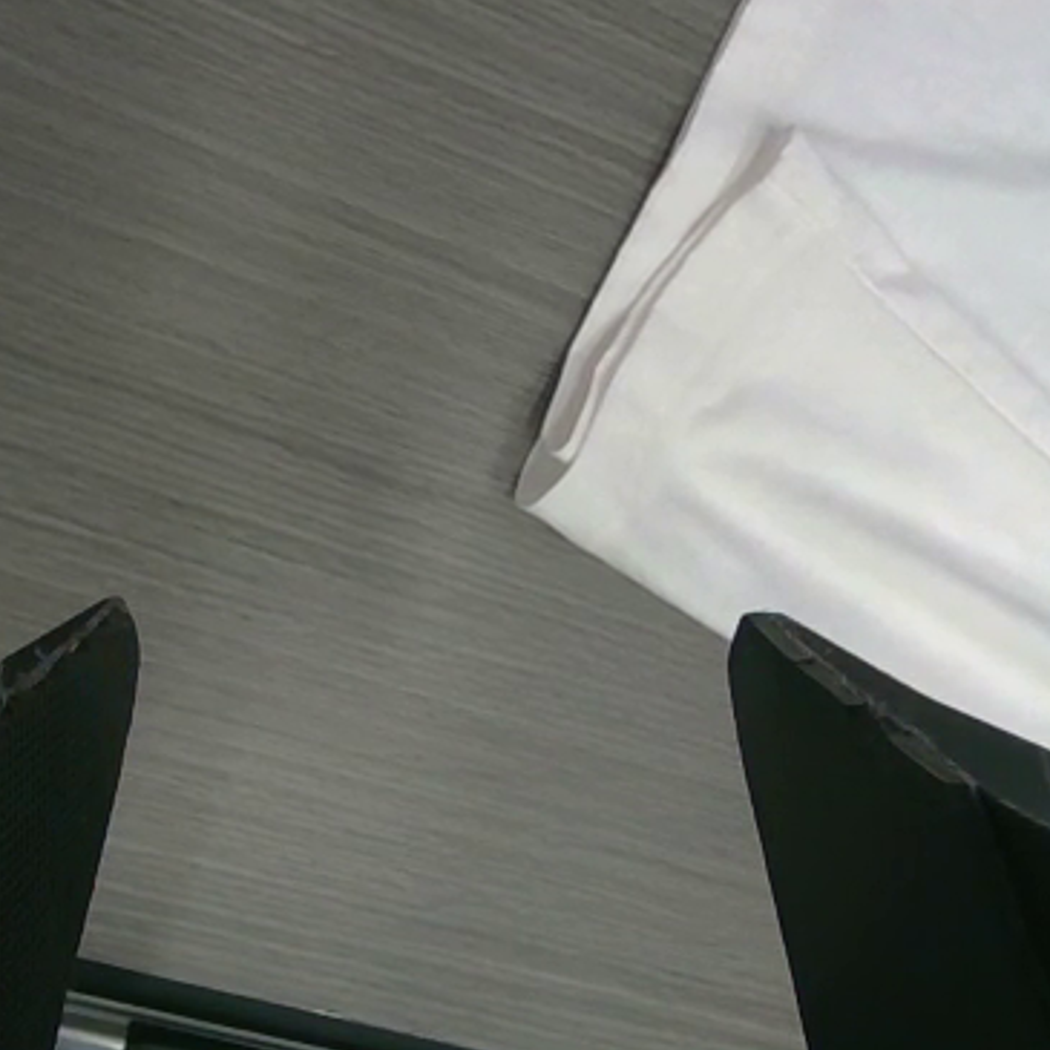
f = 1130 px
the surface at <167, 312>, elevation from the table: 0.0 cm
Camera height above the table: 32.7 cm
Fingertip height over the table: 18.3 cm
